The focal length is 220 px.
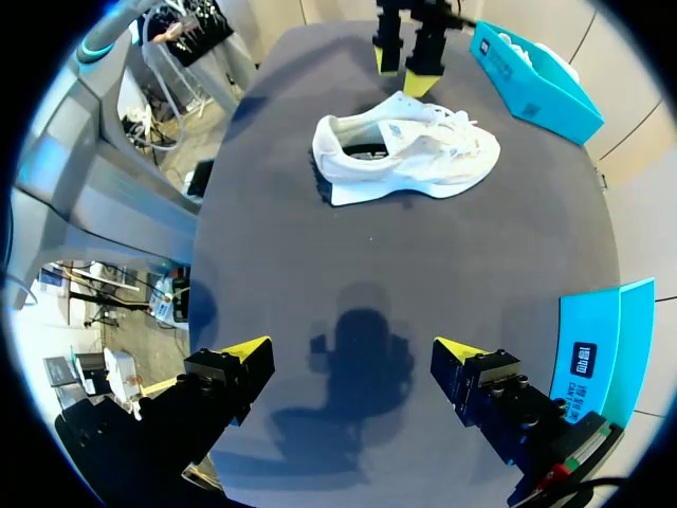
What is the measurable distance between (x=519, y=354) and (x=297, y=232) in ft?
1.287

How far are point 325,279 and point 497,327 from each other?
0.854 feet

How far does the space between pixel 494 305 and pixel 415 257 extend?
5.55 inches

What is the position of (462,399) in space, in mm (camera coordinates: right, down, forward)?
(47, 60, 73)

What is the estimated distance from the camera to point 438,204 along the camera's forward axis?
11.99 inches

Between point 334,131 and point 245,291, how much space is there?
0.827ft

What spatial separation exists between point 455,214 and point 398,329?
0.606 ft

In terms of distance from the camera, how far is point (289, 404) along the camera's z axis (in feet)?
0.869

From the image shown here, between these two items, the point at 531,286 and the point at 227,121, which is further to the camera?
the point at 227,121

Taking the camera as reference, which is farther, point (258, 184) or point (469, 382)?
point (258, 184)

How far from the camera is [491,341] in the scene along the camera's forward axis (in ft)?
0.861

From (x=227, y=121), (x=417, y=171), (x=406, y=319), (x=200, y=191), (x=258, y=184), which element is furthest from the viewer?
(x=227, y=121)

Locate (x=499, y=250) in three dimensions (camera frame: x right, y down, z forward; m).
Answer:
(0.222, -0.015, 0.285)

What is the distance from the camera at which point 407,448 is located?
0.240 metres

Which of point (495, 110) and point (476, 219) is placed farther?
point (495, 110)

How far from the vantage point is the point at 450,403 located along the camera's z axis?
9.86 inches

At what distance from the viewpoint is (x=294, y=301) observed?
293 mm

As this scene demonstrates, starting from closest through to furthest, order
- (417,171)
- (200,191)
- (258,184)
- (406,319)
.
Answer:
(417,171), (406,319), (258,184), (200,191)

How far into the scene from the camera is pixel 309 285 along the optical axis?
29.6 centimetres

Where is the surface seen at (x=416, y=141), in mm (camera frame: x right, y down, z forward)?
(66, -125, 204)

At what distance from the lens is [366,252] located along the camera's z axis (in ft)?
0.980

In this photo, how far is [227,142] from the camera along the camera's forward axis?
0.359 m

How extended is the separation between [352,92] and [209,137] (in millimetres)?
1684
